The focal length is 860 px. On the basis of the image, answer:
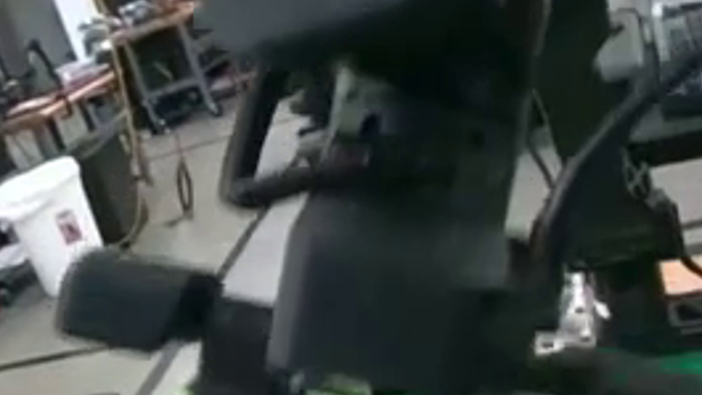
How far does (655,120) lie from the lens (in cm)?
109.8

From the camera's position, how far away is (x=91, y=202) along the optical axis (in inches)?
170.39

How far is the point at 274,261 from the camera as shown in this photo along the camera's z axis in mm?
3745

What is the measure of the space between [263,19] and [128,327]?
0.337ft

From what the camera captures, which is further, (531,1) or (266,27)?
(531,1)

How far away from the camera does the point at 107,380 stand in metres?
3.039

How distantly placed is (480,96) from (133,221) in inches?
179.66

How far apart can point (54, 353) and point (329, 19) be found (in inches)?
138.94

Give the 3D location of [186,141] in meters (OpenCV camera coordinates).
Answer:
(-1.156, -0.383, 5.947)

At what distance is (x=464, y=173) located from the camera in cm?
21.9

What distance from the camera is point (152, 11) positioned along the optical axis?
226.94 inches

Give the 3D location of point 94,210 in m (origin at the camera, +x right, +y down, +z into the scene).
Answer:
(-1.338, 0.067, 4.344)

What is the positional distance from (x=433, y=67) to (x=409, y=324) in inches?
2.63

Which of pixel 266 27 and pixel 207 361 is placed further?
pixel 207 361

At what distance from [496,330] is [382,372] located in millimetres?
25

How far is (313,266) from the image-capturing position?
18.3 cm

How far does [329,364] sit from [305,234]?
2.9cm

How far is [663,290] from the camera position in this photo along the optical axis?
74.4 centimetres

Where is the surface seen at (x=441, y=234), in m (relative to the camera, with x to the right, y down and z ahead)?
(0.019, 0.008, 0.191)

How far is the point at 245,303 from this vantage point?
0.807 feet
